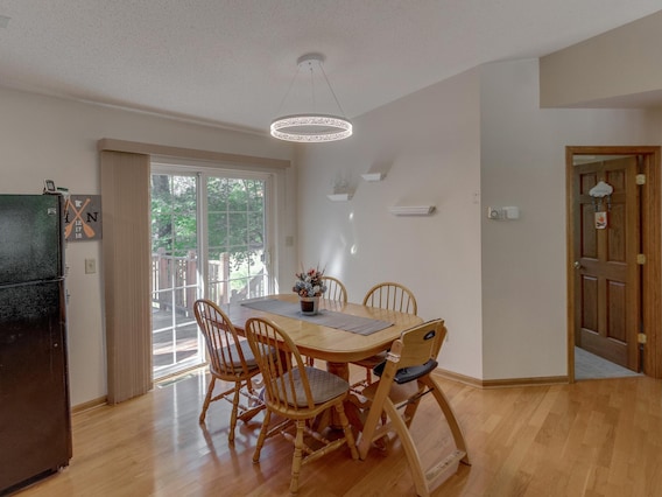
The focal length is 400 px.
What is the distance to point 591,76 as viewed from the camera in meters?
3.08

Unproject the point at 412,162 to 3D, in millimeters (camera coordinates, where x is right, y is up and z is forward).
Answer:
(761, 807, 3793)

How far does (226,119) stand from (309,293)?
1.98m

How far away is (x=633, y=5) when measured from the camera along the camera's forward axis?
259 centimetres

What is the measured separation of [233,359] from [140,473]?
0.81 m

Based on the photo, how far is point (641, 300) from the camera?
142 inches

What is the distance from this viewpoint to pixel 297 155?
482 cm

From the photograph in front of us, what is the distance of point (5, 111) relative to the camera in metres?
2.65

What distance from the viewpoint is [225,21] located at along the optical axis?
216 cm

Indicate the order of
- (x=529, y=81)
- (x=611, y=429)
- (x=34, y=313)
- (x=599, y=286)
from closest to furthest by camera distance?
(x=34, y=313), (x=611, y=429), (x=529, y=81), (x=599, y=286)

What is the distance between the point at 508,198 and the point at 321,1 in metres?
2.14

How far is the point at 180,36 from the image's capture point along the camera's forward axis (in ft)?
7.45

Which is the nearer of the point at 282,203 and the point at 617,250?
the point at 617,250

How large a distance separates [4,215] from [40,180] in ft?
2.92

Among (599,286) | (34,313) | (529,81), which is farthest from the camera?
(599,286)

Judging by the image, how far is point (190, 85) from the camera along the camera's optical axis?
295cm

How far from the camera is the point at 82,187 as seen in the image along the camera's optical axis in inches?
118

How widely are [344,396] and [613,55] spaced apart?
310cm

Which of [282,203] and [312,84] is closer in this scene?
[312,84]

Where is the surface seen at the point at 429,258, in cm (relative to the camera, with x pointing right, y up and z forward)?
(90, -9, 369)

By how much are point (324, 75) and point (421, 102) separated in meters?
1.09

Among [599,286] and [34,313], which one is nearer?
[34,313]

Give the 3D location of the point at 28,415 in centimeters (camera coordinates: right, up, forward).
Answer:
(-165, -91, 216)
